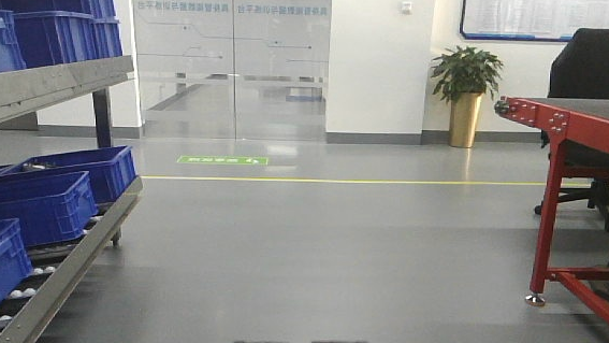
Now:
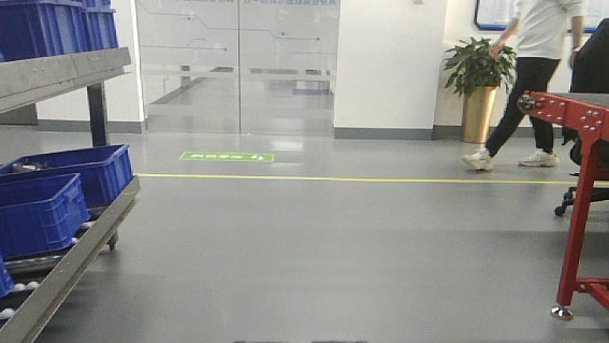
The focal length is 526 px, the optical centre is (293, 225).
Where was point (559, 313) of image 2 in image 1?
[532, 300]
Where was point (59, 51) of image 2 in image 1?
[73, 58]
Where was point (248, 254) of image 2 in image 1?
[244, 249]
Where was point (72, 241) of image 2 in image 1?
[83, 232]
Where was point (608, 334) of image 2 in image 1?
[576, 318]
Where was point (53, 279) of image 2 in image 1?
[68, 264]
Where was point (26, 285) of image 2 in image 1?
[44, 269]
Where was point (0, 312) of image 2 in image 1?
[23, 291]
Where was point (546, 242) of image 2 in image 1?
[524, 238]
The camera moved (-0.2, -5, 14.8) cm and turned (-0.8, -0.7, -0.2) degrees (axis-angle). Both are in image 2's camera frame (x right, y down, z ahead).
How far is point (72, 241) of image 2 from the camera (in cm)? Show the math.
In image 1: (83, 232)
Lens distortion: small
Without the rotation = (83, 232) rotated by (0.8, 0.7, 0.2) degrees = (90, 224)
Disparity in x = 90 - 72 = 18 px
Pixels from centre = 90 - 293 = -203 px
Depth = (focal length * move right - pixels from centre * move ahead) / disparity = (526 * (-0.2) - (-203) * 14.8) / 18 = (-105.2 - (-3004.4)) / 18 = 2899.2 / 18 = 161.1 cm
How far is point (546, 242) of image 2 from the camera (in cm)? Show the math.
In image 1: (524, 238)
Lens distortion: small
Without the rotation = (524, 238) rotated by (0.8, 0.7, 0.2) degrees = (532, 232)
Disparity in x = 532 - 546 = -14 px
Pixels from centre = 532 - 293 = 239 px
Depth = (focal length * move right - pixels from centre * move ahead) / disparity = (526 * (-0.2) - 239 * 14.8) / (-14) = (-105.2 - 3537.2) / (-14) = -3642.4 / (-14) = 260.2 cm
